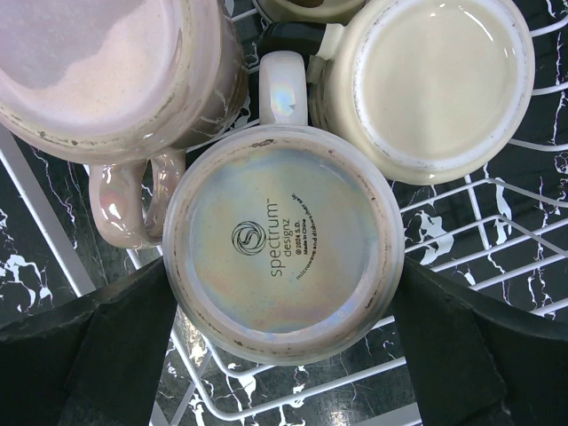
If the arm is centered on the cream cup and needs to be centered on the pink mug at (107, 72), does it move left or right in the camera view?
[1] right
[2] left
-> 2
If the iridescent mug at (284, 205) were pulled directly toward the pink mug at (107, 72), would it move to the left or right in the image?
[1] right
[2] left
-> 2
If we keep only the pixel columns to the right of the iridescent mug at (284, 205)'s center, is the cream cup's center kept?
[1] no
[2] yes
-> 2
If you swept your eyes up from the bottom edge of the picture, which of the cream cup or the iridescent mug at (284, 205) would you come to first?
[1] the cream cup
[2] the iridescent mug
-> 2
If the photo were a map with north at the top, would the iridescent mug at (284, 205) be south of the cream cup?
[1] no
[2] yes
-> 2
